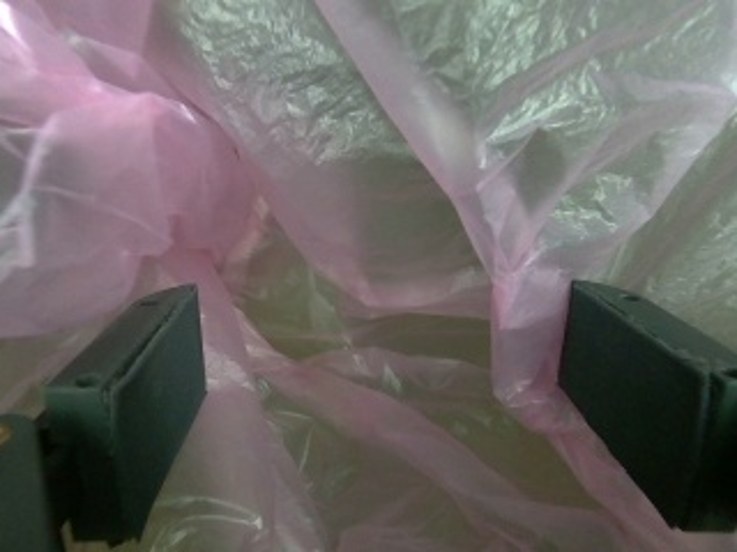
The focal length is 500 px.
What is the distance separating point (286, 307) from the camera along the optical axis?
0.506 feet

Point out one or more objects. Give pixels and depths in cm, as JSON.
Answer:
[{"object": "pink bag", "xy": [339, 196], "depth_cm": 10.1}]

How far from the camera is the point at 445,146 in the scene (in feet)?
0.268

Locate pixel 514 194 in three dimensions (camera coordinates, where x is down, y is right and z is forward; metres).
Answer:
(-0.014, 0.024, 0.084)

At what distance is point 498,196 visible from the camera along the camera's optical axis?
0.084m

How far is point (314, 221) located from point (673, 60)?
2.72 inches

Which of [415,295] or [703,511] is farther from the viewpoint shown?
[415,295]

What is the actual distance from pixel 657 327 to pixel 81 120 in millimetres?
89

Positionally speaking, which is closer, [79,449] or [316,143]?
[79,449]

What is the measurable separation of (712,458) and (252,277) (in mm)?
121

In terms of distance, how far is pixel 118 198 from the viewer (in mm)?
76

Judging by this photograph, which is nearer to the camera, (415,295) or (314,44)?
(314,44)

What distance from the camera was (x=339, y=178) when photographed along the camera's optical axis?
98mm

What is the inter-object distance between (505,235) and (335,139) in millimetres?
35

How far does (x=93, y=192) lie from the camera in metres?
0.071

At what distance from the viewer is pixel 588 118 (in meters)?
0.083

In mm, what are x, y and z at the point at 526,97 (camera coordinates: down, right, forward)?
(-28, 25, 81)

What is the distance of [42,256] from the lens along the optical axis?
0.205ft
